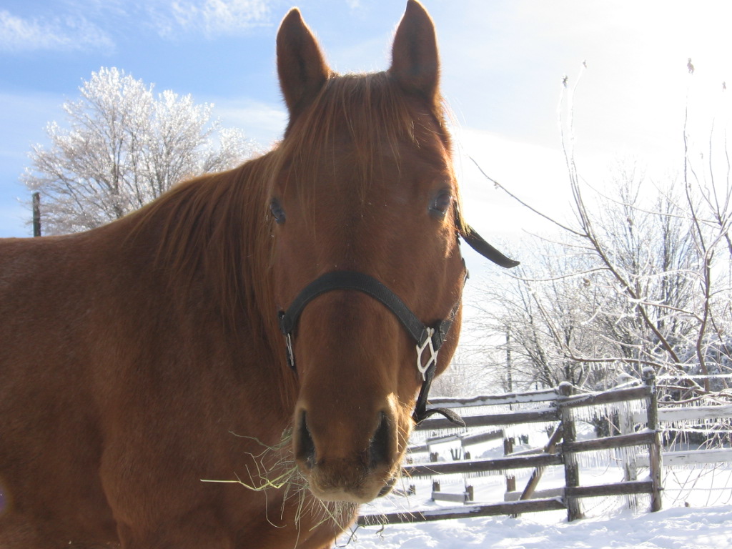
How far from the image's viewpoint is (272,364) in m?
2.16

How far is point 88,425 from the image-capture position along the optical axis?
2094 millimetres

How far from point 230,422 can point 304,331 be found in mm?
607

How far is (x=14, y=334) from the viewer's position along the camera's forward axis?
222 cm

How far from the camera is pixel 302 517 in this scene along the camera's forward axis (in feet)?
7.00

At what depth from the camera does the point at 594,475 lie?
14.0 m

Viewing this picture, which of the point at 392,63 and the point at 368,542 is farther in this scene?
the point at 368,542

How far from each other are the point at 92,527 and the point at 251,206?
1.48 m

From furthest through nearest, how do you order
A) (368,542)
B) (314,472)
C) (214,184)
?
(368,542) → (214,184) → (314,472)

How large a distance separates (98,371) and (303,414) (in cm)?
112

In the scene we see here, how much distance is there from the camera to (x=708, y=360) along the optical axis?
11.6 metres

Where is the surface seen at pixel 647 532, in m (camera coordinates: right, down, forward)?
(3.62, 3.31, 6.71)

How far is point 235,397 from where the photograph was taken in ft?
6.77

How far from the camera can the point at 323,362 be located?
1514 mm

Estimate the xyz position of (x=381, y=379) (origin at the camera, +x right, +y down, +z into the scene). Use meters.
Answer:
(0.04, 0.30, 1.51)

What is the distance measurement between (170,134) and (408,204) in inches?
973

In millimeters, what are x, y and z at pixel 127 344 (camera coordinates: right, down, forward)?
(-974, 288, 2131)

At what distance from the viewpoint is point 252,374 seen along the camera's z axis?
2129 mm

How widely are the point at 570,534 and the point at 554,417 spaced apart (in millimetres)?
1722

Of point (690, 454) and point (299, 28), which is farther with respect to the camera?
point (690, 454)

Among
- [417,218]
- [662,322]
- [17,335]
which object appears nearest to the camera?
[417,218]

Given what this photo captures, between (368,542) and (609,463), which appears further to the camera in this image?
(609,463)

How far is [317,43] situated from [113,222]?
1.34 meters
